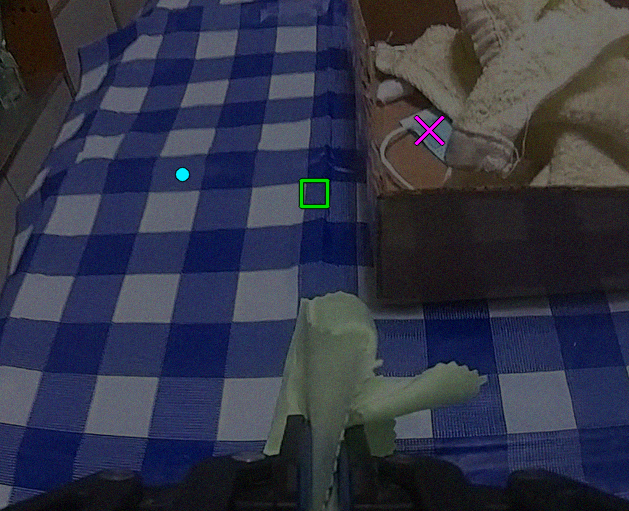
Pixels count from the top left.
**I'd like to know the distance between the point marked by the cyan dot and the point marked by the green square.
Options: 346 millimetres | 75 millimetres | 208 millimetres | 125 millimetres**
75 millimetres

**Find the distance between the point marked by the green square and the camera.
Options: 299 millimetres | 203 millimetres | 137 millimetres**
299 millimetres

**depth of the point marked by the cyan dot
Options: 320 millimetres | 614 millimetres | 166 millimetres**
320 millimetres

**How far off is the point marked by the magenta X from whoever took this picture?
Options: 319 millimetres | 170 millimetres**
319 millimetres

